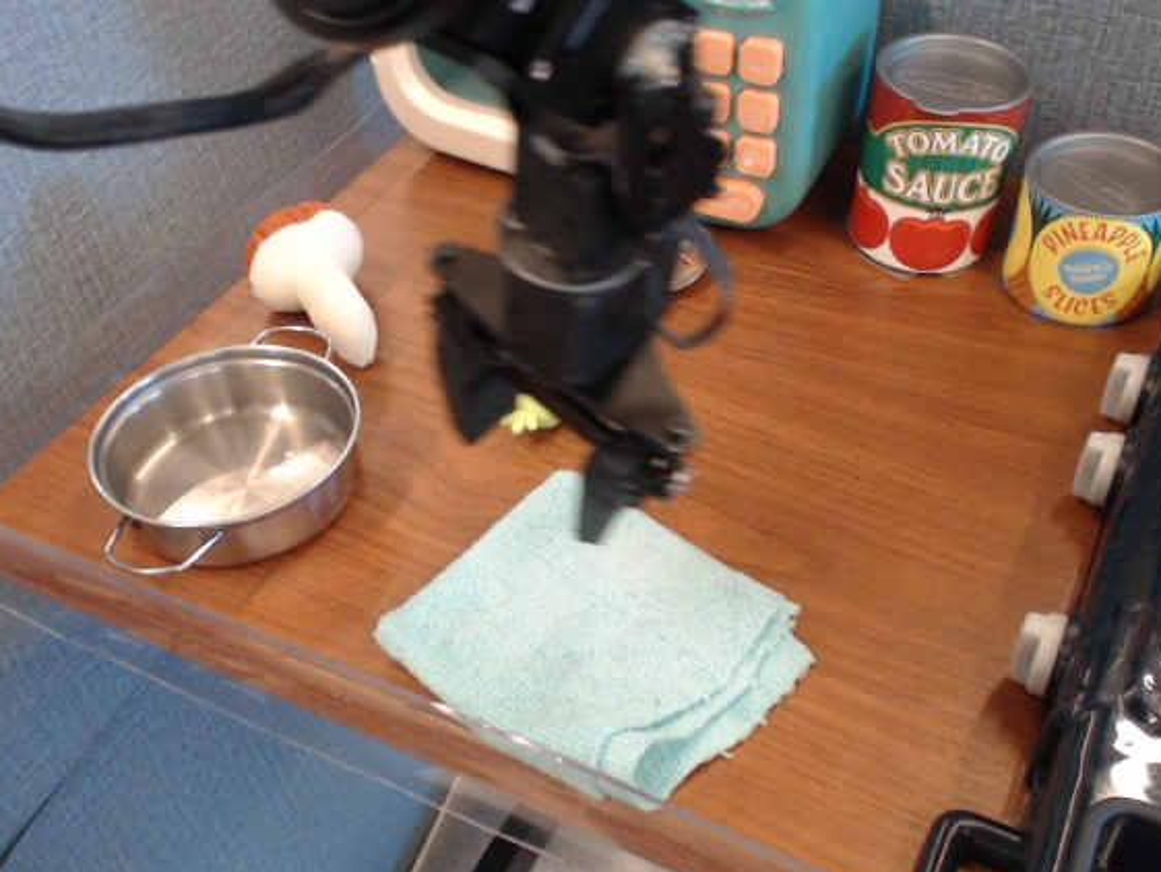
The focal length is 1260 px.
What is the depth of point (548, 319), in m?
0.341
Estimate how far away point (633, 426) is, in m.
0.354
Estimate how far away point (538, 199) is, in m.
0.310
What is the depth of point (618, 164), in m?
0.281
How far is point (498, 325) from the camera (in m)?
0.366
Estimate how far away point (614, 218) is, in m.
0.311
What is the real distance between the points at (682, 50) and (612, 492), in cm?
14.0
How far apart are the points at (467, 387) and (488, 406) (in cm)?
2.1
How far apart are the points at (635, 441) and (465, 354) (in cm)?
6.1
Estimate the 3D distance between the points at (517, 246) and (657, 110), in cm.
6.1
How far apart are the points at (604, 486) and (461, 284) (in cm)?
7.3
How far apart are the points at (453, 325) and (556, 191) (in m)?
0.091
